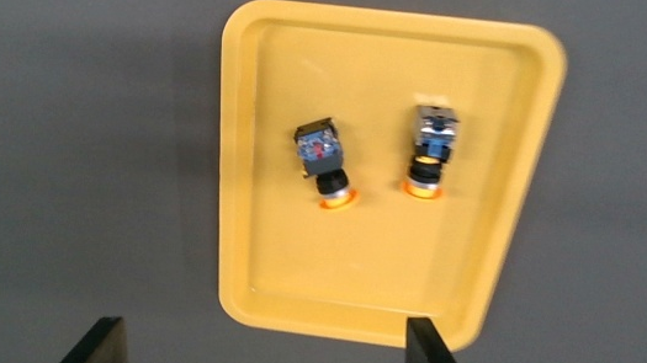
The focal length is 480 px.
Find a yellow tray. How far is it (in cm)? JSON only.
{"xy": [305, 268], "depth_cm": 50.3}
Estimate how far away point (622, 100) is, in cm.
39.3
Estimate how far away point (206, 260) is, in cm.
51.3
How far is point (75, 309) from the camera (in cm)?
56.6
